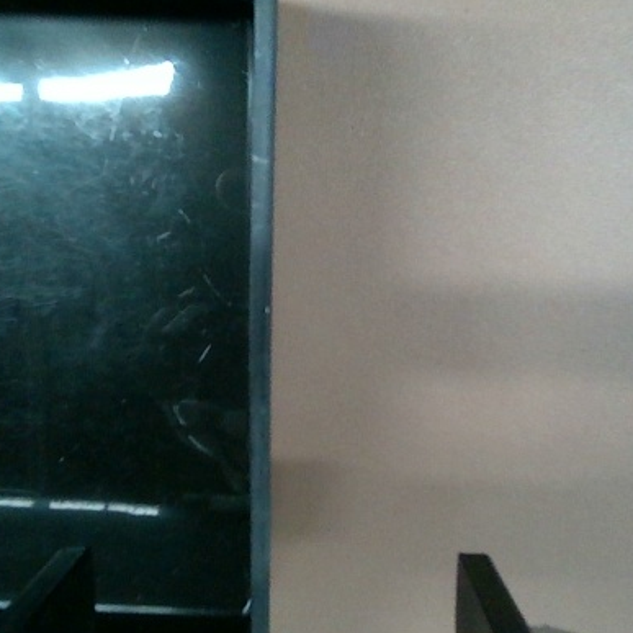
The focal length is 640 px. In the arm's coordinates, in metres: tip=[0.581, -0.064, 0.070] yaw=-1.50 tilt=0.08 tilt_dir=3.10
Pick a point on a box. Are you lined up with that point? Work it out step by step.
Box: at (33, 128)
Going straight down, the gripper lands at: (281, 569)
Gap right in the image ≈ -0.085 m
Gap up in the image ≈ 0.120 m
Image right, in the arm's axes = (cos(yaw), sin(yaw)) = (cos(-1.50), sin(-1.50)) = (0.071, -0.997)
Image up, in the arm's axes = (-sin(yaw), cos(yaw)) = (0.997, 0.071)
Move = gap right × image right + gap up × image up = -0.085 × (0.071, -0.997) + 0.120 × (0.997, 0.071) = (0.114, 0.093) m
Target = tip + move = (0.581, -0.064) + (0.114, 0.093) = (0.695, 0.029) m
Length of the move = √(0.114² + 0.093²) = 0.147 m
Lined up (within 0.02 m)? 0.147 ≥ 0.02, so no
